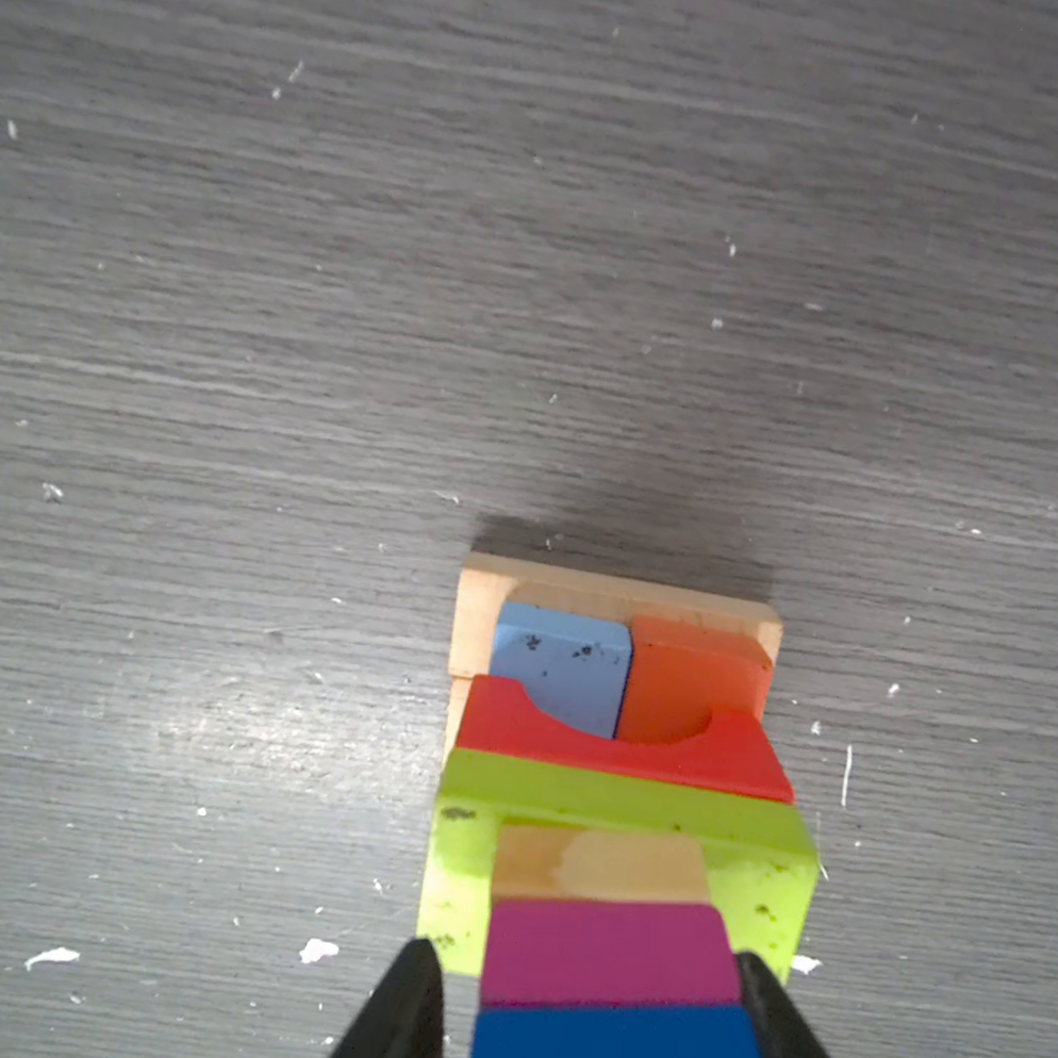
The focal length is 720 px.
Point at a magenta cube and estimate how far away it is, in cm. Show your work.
Position in the image: (566, 951)
Edges: (484, 954), (732, 954)
Size in the image = 732 - 484 = 248 px
Real size: about 2.9 cm
Distance = focal length * real size / size in the image = 720 * 2.9 / 248 = 8.4 cm
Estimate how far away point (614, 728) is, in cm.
15.1
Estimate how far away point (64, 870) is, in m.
0.193
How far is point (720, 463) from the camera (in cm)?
16.5
